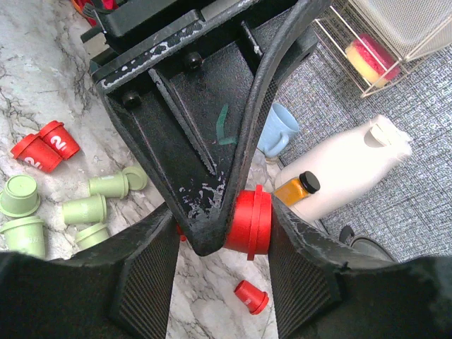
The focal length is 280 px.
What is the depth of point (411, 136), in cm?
56.5
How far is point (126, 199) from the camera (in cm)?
37.5
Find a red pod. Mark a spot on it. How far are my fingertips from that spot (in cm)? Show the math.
Where the fingertips would meet: at (216, 204), depth ~ 14.9 cm
Red pod: at (54, 133), depth ~ 32.7 cm
Ahead = object depth - fingertip depth = 32.7 - 14.9 = 17.8 cm
Right of the fingertips ~ -20.0 cm
Down from the fingertips ~ -6.2 cm
Distance = sqrt(ahead**2 + right**2 + down**2) = sqrt(17.8**2 + (-20.0)**2 + (-6.2)**2) = 27.5 cm
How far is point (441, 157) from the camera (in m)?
0.539
